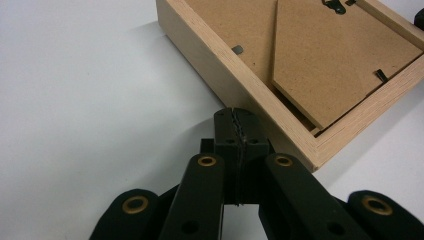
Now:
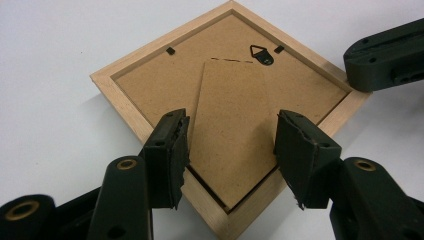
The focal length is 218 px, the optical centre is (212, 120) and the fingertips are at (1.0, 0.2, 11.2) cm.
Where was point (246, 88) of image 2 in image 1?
[323, 28]
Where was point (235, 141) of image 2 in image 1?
[320, 70]
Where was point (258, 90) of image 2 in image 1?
[335, 32]
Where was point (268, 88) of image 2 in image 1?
[343, 34]
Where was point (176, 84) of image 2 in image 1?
[246, 14]
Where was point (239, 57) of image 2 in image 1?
[311, 2]
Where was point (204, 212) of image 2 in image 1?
[290, 131]
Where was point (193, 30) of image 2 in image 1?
out of view
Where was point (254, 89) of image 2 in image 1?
[331, 30]
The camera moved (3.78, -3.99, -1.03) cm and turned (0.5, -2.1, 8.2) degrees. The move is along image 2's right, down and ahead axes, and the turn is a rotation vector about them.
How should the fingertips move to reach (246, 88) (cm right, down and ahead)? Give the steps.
Match in image 1: (323, 28)
Lens distortion: small
With the camera's turn undone = (323, 28) rotated by (-0.5, 2.1, -8.2) degrees = (318, 13)
Shift in y = 13 - 88 = -75 px
Pixels from centre = 13 - 120 = -107 px
Depth = (focal length × move down - pixels from centre × move ahead) / shift = (218 × (-3.99) - (-107) × (-1.03)) / (-75) = (-869.82 - 110.21) / (-75) = -980.03 / (-75) = 13.1 cm
Right of the camera = (x - centre x) × depth / focal length = (246 - 212) × 13.1 / 218 = 2.0 cm
Down from the camera = (y - centre y) × depth / focal length = (88 - 120) × 13.1 / 218 = -1.9 cm
Offset = (right, down, depth) - fingertips = (2.0, -1.9, 13.1) - (1.0, 0.2, 11.2) = (1.0, -2.1, 1.9) cm
Between the fingers? no
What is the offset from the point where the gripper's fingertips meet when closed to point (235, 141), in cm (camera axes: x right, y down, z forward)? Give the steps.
Match in image 1: (320, 70)
Lens distortion: small
With the camera's turn undone = (320, 70) rotated by (-0.5, 2.1, -8.2) degrees = (322, 55)
Shift in x = 322 - 235 = 87 px
Pixels from centre = 322 - 212 = 110 px
Depth = (focal length × move right - pixels from centre × move ahead) / shift = (218 × 3.78 - 110 × (-1.03)) / 87 = (824.04 - (-113.3)) / 87 = 937.34 / 87 = 10.8 cm
Right of the camera = (x - centre x) × depth / focal length = (235 - 212) × 10.8 / 218 = 1.1 cm
Down from the camera = (y - centre y) × depth / focal length = (141 - 120) × 10.8 / 218 = 1.0 cm
Offset = (right, down, depth) - fingertips = (1.1, 1.0, 10.8) - (1.0, 0.2, 11.2) = (0.1, 0.8, -0.4) cm
Between the fingers? yes
